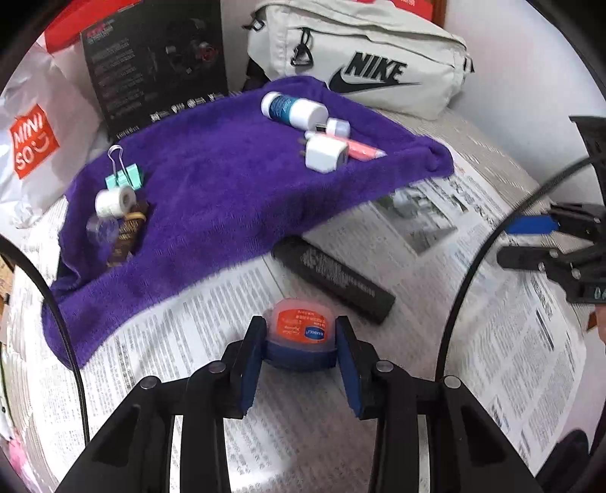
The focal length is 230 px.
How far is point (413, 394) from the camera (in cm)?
6.0
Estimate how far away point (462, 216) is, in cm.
17.6
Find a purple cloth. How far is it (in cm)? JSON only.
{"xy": [228, 185], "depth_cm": 18.2}
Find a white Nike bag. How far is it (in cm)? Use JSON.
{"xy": [377, 71], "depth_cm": 23.5}
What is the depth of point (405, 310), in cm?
13.2
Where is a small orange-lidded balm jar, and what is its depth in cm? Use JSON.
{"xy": [302, 327], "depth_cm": 10.7}
